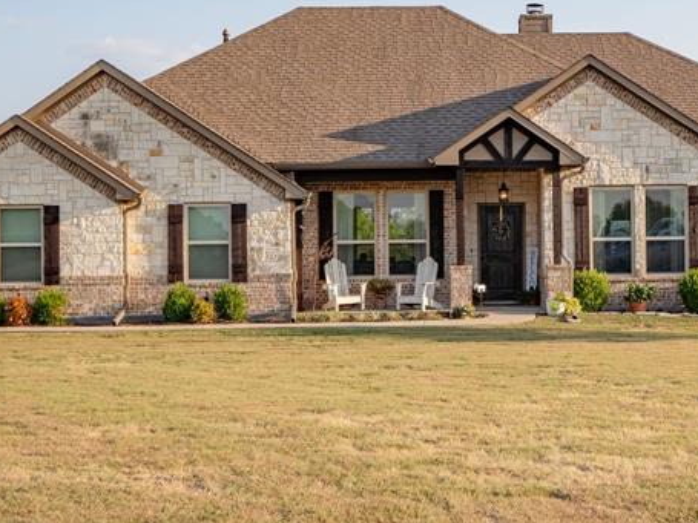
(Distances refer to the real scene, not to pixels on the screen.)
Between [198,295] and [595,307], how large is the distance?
8.54m

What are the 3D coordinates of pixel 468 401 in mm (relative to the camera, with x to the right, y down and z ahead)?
(1262, 1460, 11321)

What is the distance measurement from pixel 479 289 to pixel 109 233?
795cm

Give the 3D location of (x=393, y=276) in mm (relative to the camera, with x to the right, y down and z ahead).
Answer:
(1032, 341, 24630)

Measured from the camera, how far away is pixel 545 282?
2328cm

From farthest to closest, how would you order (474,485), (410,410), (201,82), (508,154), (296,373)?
(201,82)
(508,154)
(296,373)
(410,410)
(474,485)

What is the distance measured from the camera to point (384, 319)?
72.8ft

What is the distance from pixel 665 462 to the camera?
8083 millimetres

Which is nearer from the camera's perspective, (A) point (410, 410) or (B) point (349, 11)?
(A) point (410, 410)

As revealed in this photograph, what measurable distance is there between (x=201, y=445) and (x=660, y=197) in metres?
17.3

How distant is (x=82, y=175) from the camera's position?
22.6 metres

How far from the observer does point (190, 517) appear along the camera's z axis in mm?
6930

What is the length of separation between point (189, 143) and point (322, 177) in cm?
317

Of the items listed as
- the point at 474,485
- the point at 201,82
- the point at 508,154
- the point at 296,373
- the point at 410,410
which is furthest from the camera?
the point at 201,82

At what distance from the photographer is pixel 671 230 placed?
79.0 ft

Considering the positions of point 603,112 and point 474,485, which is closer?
point 474,485

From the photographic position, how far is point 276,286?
75.7ft

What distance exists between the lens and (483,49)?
28.1 m

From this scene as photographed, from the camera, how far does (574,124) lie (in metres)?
24.0

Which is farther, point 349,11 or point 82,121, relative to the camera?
point 349,11

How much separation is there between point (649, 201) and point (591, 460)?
664 inches

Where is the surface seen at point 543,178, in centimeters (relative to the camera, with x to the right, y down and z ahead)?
(439, -186, 2393)

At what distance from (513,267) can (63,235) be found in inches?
394
